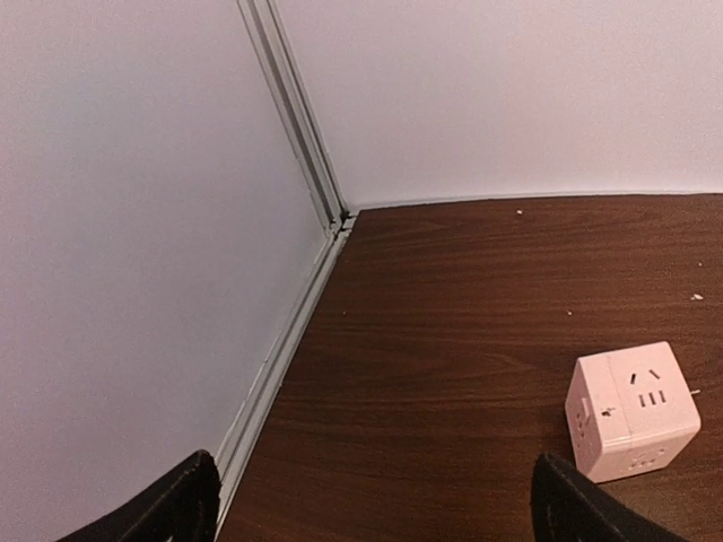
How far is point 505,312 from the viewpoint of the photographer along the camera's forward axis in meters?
0.303

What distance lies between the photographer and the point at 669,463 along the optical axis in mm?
169

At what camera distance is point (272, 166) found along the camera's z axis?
15.77 inches

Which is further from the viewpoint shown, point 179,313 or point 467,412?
point 179,313

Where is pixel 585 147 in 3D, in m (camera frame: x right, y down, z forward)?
(0.251, -0.158, 0.378)

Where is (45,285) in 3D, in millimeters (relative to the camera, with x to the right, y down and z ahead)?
(-186, 2, 163)

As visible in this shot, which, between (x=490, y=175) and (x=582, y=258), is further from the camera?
(x=490, y=175)

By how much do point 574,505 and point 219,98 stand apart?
0.386m

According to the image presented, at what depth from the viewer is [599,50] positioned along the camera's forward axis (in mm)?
300

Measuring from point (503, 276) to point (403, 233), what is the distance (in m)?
0.136

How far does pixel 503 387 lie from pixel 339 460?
0.412 feet

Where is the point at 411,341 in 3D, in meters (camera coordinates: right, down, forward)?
(0.033, 0.049, 0.308)

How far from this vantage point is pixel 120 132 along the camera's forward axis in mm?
213

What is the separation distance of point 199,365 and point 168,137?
0.184m

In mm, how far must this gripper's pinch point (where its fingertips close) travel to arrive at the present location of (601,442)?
125

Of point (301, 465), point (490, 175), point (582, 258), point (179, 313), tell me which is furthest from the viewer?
point (490, 175)

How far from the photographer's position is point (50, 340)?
16.3 centimetres

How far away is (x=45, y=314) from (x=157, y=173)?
0.449 feet

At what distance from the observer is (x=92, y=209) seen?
196 mm

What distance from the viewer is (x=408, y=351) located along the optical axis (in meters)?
0.301

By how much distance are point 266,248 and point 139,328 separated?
17.7 cm

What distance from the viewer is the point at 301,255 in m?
0.448

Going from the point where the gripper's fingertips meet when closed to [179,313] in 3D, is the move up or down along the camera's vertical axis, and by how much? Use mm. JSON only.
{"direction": "up", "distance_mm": 29}

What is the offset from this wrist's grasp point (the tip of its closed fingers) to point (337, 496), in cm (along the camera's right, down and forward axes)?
(-2.3, 8.8, 13.0)

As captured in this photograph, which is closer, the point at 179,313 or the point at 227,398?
the point at 179,313

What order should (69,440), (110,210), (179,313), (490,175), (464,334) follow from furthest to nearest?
(490,175)
(464,334)
(179,313)
(110,210)
(69,440)

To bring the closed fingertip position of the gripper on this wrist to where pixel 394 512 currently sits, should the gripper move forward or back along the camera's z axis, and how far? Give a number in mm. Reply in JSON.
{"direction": "forward", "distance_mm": 113}
